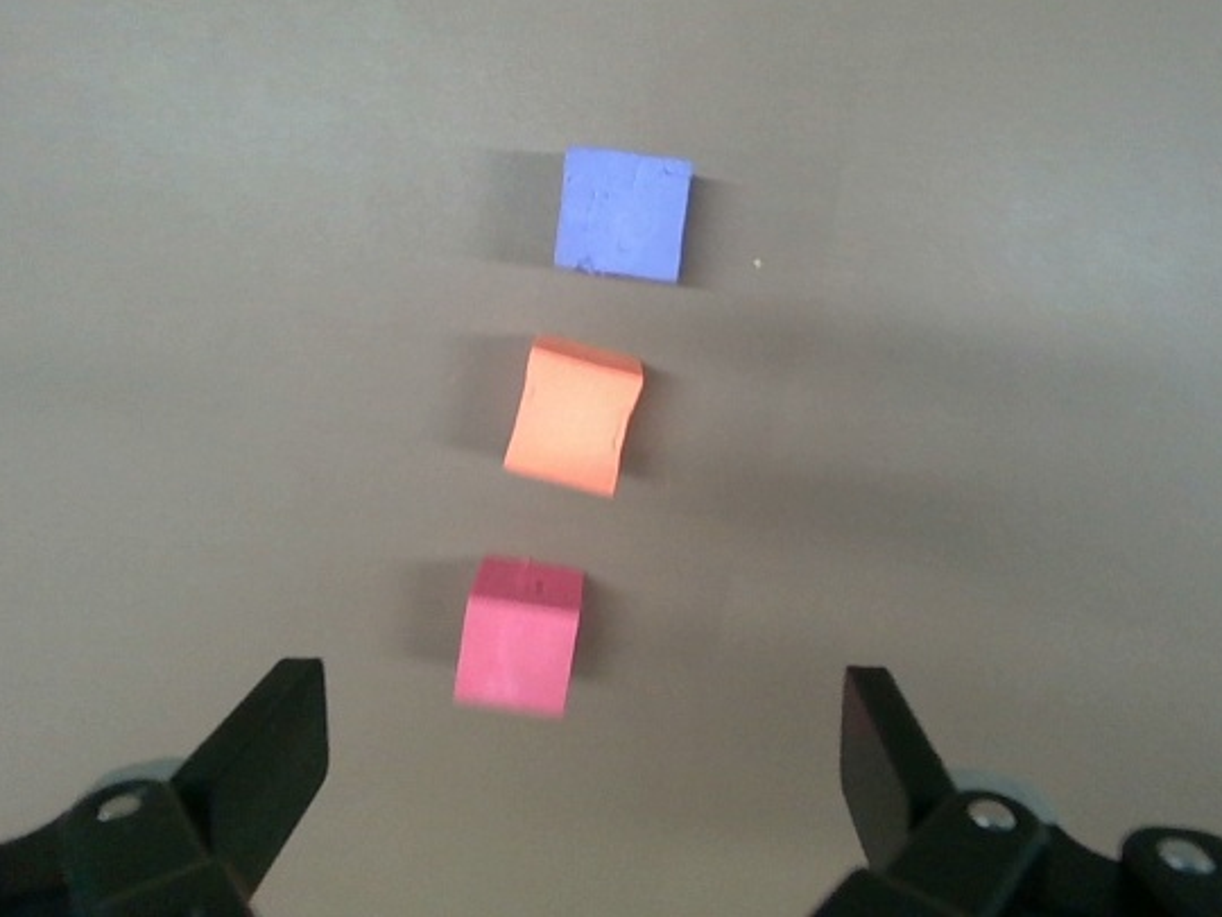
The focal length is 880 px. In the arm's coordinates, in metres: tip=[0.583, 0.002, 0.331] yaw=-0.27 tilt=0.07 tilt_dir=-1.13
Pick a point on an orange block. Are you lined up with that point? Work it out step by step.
Orange block: pixel (580, 390)
Spot straight below the gripper: (596, 425)
Error right in the picture ~ -0.008 m
Error up in the picture ~ 0.018 m
Picture right, in the arm's axes = (cos(yaw), sin(yaw)) = (cos(-0.27), sin(-0.27)) = (0.964, -0.267)
Picture up, in the arm's axes = (-sin(yaw), cos(yaw)) = (0.267, 0.964)
Move = error right * picture right + error up * picture up = -0.008 * (0.964, -0.267) + 0.018 * (0.267, 0.964) = (-0.003, 0.019) m
Goal = tip + move = (0.583, 0.002) + (-0.003, 0.019) = (0.580, 0.021) m
Distance to move = sqrt((-0.003)**2 + 0.019**2) = 0.019 m
Lined up (within 0.02 m)? 0.019 < 0.02, so yes
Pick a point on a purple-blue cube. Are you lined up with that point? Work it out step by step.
Purple-blue cube: pixel (625, 202)
Spot straight below the gripper: (596, 425)
Error right in the picture ~ 0.017 m
Error up in the picture ~ 0.113 m
Picture right, in the arm's axes = (cos(yaw), sin(yaw)) = (cos(-0.27), sin(-0.27)) = (0.964, -0.267)
Picture up, in the arm's axes = (-sin(yaw), cos(yaw)) = (0.267, 0.964)
Move = error right * picture right + error up * picture up = 0.017 * (0.964, -0.267) + 0.113 * (0.267, 0.964) = (0.047, 0.104) m
Goal = tip + move = (0.583, 0.002) + (0.047, 0.104) = (0.630, 0.106) m
Distance to move = sqrt(0.047**2 + 0.104**2) = 0.114 m
Lined up (within 0.02 m)? 0.114 >= 0.02, so no
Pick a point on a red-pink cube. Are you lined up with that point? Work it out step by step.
Red-pink cube: pixel (521, 623)
Spot straight below the gripper: (596, 425)
Error right in the picture ~ -0.042 m
Error up in the picture ~ -0.105 m
Picture right, in the arm's axes = (cos(yaw), sin(yaw)) = (cos(-0.27), sin(-0.27)) = (0.964, -0.267)
Picture up, in the arm's axes = (-sin(yaw), cos(yaw)) = (0.267, 0.964)
Move = error right * picture right + error up * picture up = -0.042 * (0.964, -0.267) + (-0.105) * (0.267, 0.964) = (-0.069, -0.090) m
Goal = tip + move = (0.583, 0.002) + (-0.069, -0.090) = (0.514, -0.088) m
Distance to move = sqrt((-0.069)**2 + (-0.090)**2) = 0.113 m
Lined up (within 0.02 m)? 0.113 >= 0.02, so no
